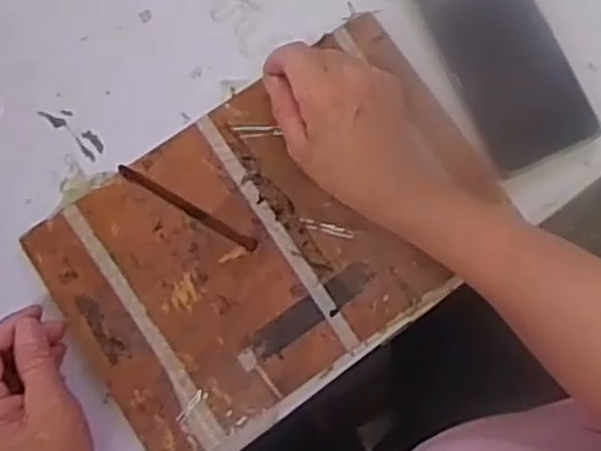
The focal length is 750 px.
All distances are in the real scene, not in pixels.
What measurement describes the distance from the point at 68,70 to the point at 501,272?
1.088ft

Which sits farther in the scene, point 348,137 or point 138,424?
point 138,424

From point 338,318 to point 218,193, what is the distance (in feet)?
0.366

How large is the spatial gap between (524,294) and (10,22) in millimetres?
408

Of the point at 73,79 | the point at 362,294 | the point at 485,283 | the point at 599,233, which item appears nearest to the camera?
the point at 485,283

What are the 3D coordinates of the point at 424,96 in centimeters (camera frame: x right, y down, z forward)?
(8.4, -8.7, 50.2)

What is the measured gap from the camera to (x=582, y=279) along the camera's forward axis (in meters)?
0.397

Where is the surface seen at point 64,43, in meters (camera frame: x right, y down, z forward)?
(-0.169, -0.131, 0.544)

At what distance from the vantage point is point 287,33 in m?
0.527

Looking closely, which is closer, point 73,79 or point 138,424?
point 138,424

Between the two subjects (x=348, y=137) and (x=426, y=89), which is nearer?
(x=348, y=137)

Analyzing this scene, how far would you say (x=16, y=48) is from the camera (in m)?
0.548

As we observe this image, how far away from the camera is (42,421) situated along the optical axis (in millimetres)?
447

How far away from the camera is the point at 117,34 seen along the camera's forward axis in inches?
21.42

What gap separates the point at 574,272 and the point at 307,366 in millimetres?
175

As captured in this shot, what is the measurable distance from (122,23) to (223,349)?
0.242 metres

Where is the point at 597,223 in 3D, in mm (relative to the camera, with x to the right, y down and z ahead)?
(510, -2, 1266)

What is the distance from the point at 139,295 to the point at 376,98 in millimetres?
196

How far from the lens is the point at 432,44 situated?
505 millimetres

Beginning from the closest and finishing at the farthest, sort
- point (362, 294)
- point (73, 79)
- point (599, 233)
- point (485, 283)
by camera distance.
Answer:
point (485, 283)
point (362, 294)
point (73, 79)
point (599, 233)

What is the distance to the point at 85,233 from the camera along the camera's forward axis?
508mm

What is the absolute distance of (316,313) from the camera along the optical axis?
19.07 inches

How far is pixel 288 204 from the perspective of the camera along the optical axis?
1.630 feet
